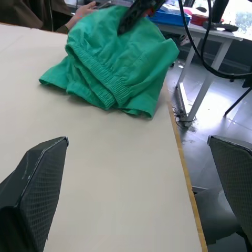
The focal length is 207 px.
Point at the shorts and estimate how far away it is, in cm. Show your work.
Location: (116, 57)
Edges: (68, 39), (163, 79)
Apparent size = sqrt((163 - 68)^2 + (79 - 39)^2) = 103 px
True size ≈ 18.4 cm
Depth = focal length * true size / apparent size = 207 * 18.4 / 103 = 37.0 cm
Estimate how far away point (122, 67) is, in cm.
36.1
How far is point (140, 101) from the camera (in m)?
0.356
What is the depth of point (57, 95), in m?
0.366
